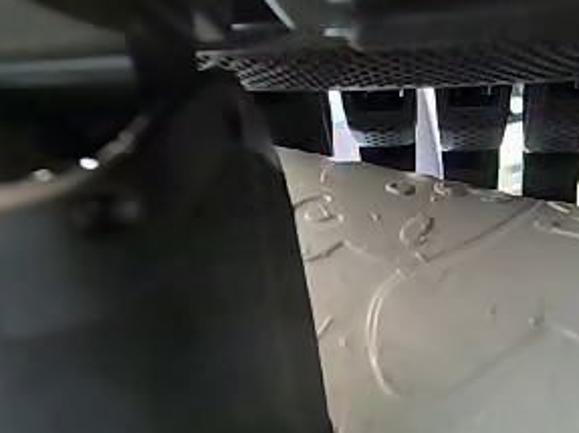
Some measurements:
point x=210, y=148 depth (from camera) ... 52mm
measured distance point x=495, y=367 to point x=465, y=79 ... 41mm
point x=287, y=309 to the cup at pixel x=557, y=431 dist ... 37mm
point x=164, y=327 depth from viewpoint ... 49mm
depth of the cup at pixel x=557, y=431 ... 68mm
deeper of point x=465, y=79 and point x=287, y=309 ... point x=465, y=79
